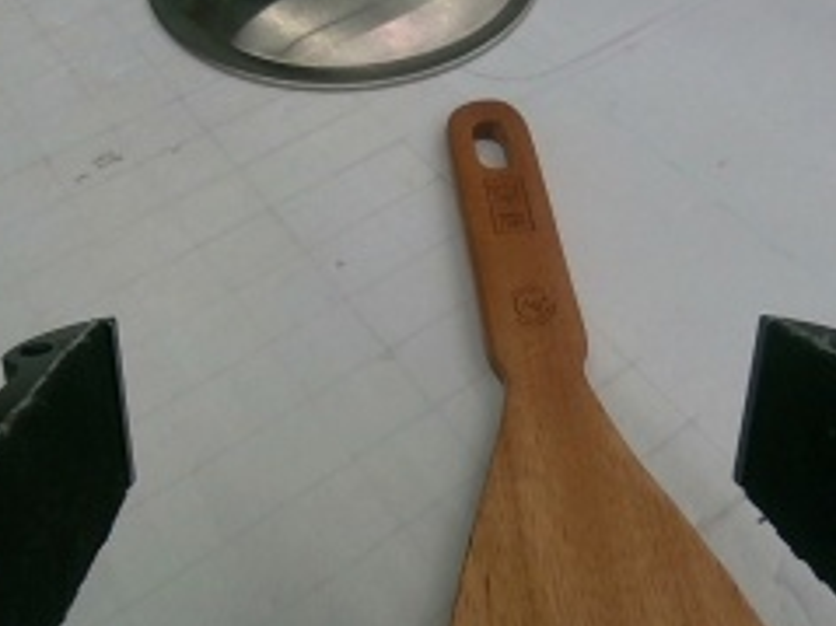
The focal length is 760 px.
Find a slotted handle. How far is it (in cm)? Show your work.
Location: (526, 288)
Opposite edges: (469, 247), (555, 230)
Span in the image = √((555 - 469)² + (247 - 230)²) = 88 px
Physical span ≈ 2.4 cm
Distance from the camera = focal length · physical span / span in the image = 760 · 2.4 / 88 = 20.7 cm
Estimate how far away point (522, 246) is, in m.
0.201
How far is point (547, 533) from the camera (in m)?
0.162
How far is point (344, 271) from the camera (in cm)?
20.9
